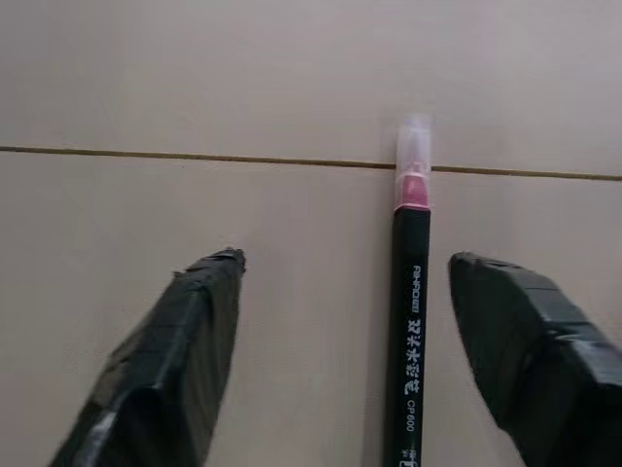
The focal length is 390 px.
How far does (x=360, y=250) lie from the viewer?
5.81 inches

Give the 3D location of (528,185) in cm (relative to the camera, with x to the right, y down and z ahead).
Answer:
(9.5, -2.1, 16.2)

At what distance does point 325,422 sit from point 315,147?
10.3cm

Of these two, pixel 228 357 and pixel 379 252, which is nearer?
pixel 228 357

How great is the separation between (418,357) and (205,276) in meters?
0.09

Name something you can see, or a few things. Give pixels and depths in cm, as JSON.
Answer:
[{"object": "pink-ended pen", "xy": [410, 322], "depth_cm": 13.2}]

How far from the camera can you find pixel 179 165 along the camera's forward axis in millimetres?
151

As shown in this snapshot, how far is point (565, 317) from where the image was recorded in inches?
2.50

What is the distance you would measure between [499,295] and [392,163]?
9.1 cm

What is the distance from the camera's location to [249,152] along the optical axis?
0.506ft

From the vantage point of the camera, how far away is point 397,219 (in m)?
0.15

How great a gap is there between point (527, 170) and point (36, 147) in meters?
0.20

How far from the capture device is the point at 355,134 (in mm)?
160

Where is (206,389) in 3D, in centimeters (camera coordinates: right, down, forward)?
(-1.8, 2.8, 6.9)

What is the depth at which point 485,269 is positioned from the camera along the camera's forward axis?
0.274ft

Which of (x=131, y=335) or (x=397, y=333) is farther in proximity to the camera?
(x=397, y=333)

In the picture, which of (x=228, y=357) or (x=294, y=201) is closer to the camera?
(x=228, y=357)

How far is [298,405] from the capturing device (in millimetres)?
129
